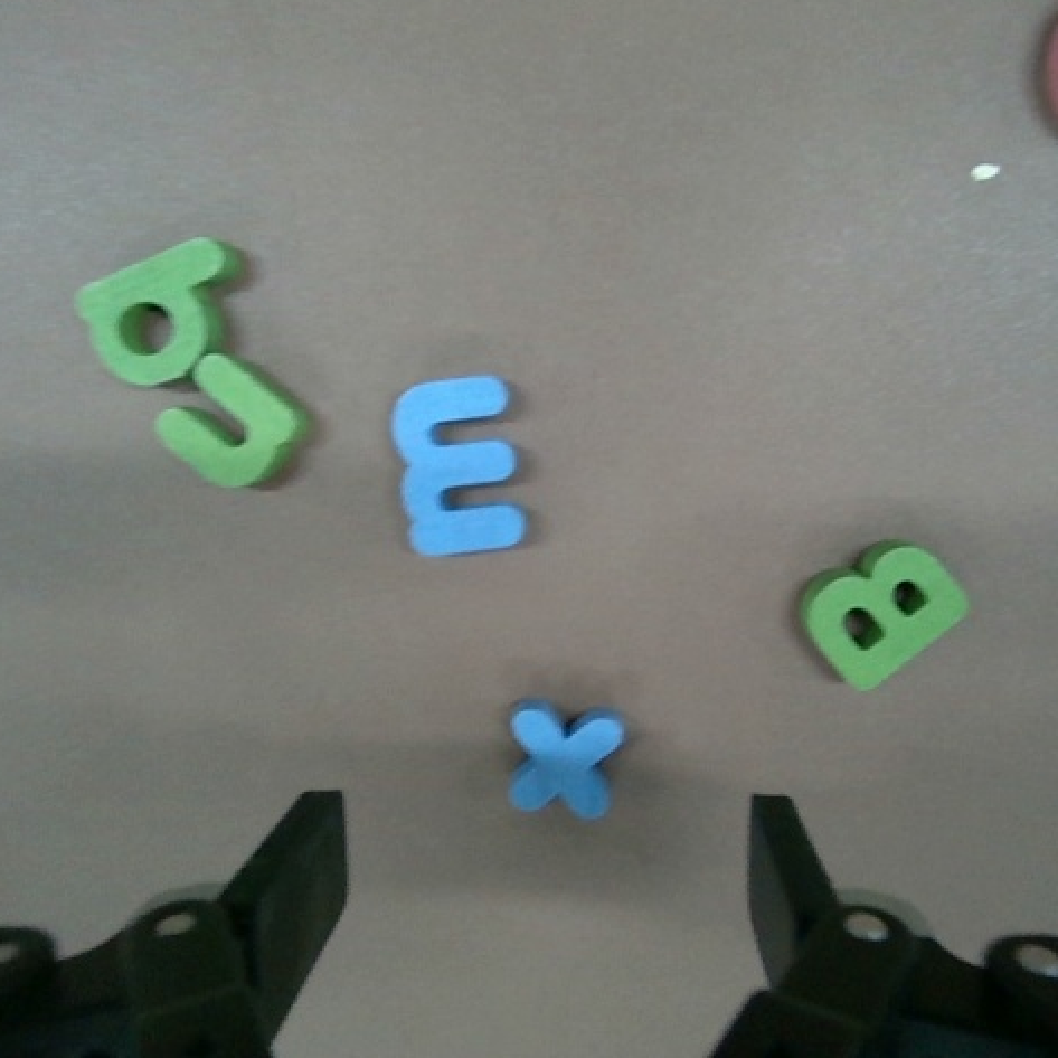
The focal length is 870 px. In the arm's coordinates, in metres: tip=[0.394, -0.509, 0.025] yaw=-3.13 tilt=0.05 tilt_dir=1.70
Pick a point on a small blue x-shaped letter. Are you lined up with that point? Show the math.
Small blue x-shaped letter: pixel (560, 768)
Spot straight below the gripper: (552, 793)
Gap right in the picture ≈ 0.002 m
Gap up in the picture ≈ 0.006 m
Picture right, in the arm's axes = (cos(yaw), sin(yaw)) = (cos(-3.13), sin(-3.13)) = (-1.000, -0.012)
Picture up, in the arm's axes = (-sin(yaw), cos(yaw)) = (0.012, -1.000)
Move = gap right × picture right + gap up × picture up = 0.002 × (-1.000, -0.012) + 0.006 × (0.012, -1.000) = (-0.002, -0.006) m
Goal = tip + move = (0.394, -0.509) + (-0.002, -0.006) = (0.392, -0.515) m
Length of the move = √((-0.002)² + (-0.006)²) = 0.006 m
Lined up (within 0.02 m)? 0.006 < 0.02, so yes
